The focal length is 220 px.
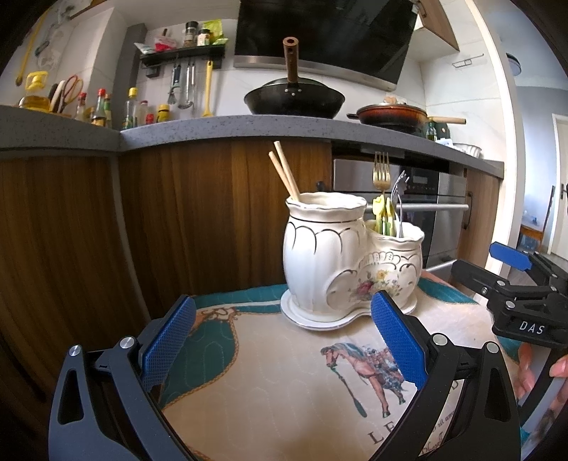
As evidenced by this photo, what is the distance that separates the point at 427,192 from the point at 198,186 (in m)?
0.634

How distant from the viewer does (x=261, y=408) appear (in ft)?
0.475

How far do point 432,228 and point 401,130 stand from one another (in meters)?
0.426

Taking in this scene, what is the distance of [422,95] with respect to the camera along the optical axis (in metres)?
1.066

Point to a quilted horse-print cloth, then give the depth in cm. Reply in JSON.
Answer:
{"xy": [269, 383], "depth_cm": 17.3}

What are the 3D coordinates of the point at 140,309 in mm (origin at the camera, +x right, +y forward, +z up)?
(-354, 430, -184)

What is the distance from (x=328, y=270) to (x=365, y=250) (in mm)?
46

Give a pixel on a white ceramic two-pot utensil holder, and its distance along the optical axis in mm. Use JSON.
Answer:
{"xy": [337, 262], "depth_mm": 202}

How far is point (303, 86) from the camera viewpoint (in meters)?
0.540

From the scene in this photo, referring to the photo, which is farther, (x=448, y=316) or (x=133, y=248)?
(x=133, y=248)

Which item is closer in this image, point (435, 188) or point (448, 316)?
point (448, 316)

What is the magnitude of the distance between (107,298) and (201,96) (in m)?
0.896

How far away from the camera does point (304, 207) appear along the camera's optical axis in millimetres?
200

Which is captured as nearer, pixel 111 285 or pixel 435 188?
pixel 111 285

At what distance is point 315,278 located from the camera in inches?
8.24

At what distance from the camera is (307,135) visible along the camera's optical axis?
0.407 metres

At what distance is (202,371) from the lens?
17.8 cm

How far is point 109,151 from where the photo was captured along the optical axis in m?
0.291

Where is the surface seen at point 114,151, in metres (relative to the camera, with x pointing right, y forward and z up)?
(-0.334, 0.312, 0.162)
